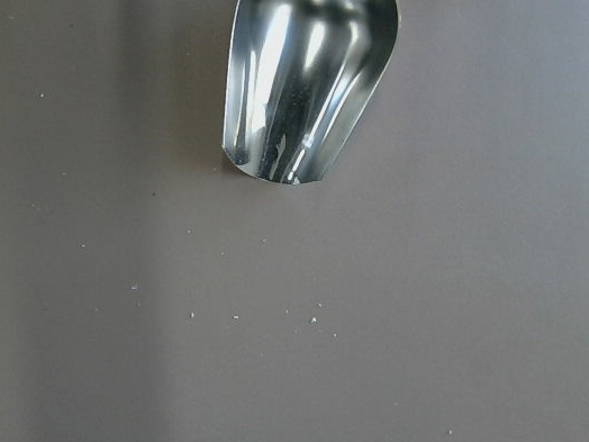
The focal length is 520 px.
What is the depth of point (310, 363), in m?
0.344
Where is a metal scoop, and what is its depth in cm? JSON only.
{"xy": [315, 28], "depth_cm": 31.6}
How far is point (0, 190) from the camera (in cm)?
33.8
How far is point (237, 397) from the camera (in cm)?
34.4
